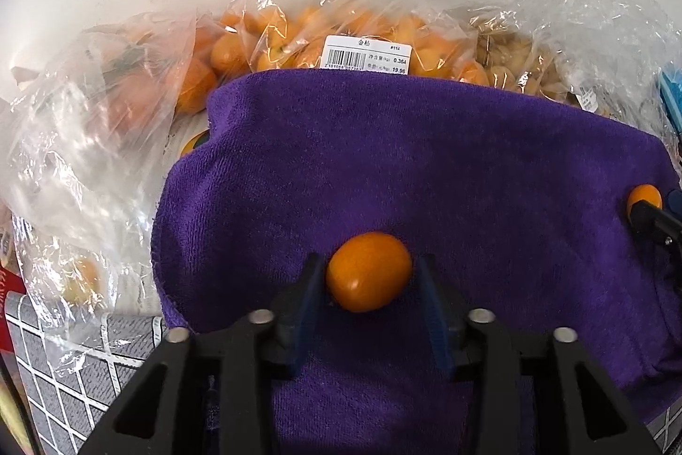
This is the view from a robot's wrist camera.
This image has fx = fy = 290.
The horizontal direction the orange at (369,272) must move in the image to reach the purple terry towel at (512,187) is right.
Toward the purple terry towel at (512,187), the orange at (369,272) must move in the image in this vertical direction: up.
toward the orange at (369,272), the camera-relative depth direction for the purple terry towel at (512,187): closer
